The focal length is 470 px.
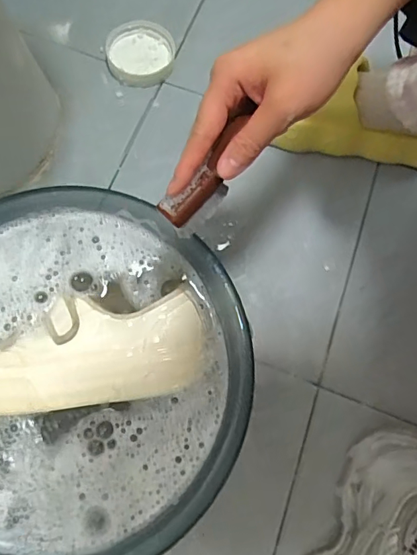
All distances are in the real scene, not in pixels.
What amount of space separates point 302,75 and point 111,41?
413 mm

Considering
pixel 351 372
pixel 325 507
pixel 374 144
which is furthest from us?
pixel 374 144

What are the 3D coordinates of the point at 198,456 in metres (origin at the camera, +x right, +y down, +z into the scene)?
(-0.009, 0.142, 0.397)

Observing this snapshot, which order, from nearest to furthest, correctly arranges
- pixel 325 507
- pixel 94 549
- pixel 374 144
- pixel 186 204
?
pixel 186 204, pixel 94 549, pixel 325 507, pixel 374 144

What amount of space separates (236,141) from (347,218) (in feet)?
1.025

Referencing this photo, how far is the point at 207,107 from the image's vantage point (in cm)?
30.6

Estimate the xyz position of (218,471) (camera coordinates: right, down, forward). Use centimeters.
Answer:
(0.6, 15.1, 39.1)

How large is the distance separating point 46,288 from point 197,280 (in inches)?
5.48

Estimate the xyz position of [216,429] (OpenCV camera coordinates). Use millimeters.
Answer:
(6, 123, 403)

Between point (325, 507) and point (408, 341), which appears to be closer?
point (325, 507)

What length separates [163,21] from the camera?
2.387 ft

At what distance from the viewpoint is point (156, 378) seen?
16.14 inches

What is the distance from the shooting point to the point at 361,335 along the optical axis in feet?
1.804

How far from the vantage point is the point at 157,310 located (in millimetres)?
423

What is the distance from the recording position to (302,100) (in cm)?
29.7

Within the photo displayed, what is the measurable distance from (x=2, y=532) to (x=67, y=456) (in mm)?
68

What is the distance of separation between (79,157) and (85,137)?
1.05 inches

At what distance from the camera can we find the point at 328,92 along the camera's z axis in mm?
305

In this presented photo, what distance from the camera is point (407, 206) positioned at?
0.591 meters

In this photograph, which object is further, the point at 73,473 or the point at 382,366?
the point at 382,366

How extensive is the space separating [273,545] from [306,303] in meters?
0.238

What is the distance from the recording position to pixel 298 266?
0.563 metres

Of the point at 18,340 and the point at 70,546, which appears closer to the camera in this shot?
the point at 70,546
